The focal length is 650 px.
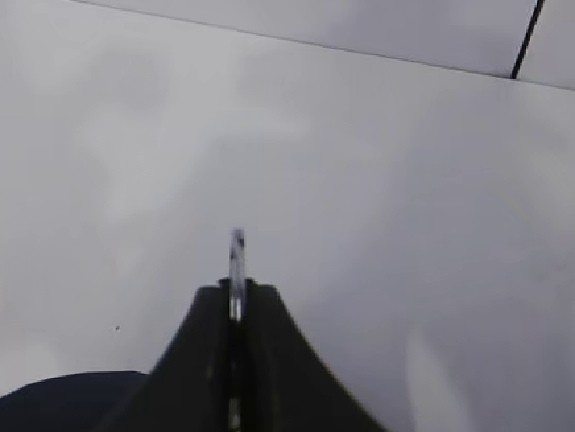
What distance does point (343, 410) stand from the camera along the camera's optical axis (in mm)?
80

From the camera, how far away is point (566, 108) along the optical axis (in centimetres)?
39.0

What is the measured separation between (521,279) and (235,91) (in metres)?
0.204

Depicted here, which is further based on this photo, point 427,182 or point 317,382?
point 427,182

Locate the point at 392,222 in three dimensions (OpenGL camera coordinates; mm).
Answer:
(59, -4, -374)

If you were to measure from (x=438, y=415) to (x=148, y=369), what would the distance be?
0.153m

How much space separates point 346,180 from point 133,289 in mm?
140

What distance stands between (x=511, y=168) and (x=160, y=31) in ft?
0.808

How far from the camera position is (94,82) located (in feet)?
1.417

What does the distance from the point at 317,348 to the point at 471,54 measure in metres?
0.192

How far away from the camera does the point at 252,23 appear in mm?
421

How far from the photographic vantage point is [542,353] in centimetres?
34.1

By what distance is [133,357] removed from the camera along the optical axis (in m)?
0.356

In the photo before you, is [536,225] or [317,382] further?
[536,225]

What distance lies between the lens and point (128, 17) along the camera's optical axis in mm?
450

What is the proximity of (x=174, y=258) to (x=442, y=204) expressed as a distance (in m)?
0.157

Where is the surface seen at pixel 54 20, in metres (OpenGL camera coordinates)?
(-0.169, 0.142, -0.457)

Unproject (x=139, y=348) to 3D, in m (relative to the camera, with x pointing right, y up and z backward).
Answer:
(-0.082, -0.073, -0.357)

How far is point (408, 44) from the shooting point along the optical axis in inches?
15.53

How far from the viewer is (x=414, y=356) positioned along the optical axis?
1.145ft
